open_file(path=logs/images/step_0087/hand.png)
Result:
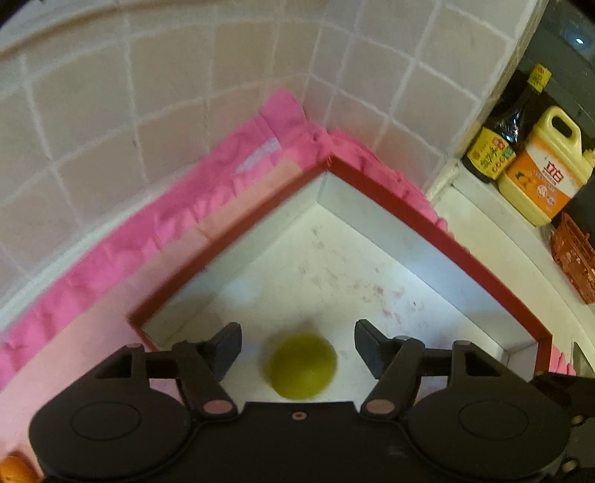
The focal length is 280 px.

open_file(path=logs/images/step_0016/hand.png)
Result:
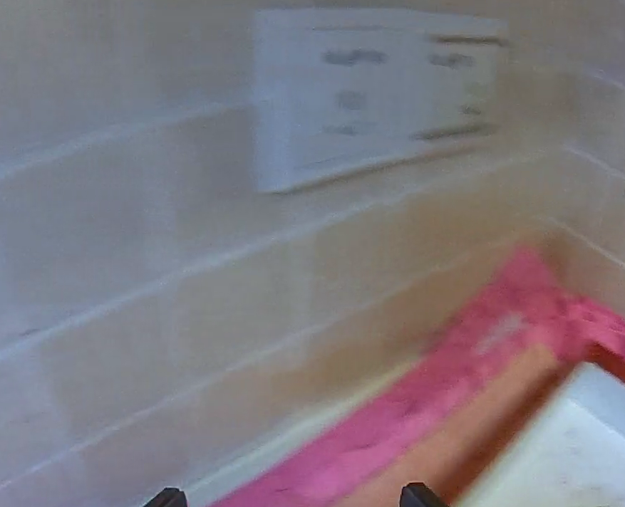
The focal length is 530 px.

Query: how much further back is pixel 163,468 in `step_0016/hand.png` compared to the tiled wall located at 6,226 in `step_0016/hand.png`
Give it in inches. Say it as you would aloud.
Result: Four inches.
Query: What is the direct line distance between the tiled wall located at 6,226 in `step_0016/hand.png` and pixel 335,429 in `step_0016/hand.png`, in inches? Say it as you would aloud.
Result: Ten inches.
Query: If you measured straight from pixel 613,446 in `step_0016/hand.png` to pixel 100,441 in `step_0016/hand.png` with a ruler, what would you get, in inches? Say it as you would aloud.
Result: Fifteen inches.
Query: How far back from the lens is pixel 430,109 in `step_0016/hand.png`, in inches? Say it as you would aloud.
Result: Eleven inches.
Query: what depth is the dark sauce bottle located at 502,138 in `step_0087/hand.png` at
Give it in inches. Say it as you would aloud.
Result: Thirteen inches.
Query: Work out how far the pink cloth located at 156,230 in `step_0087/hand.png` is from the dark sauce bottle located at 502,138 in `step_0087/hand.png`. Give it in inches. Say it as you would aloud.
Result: Twenty-one inches.
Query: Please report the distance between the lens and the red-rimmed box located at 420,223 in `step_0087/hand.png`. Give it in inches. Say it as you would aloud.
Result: Nine inches.
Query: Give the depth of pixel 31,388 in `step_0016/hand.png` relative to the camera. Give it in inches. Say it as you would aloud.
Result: Eight inches.
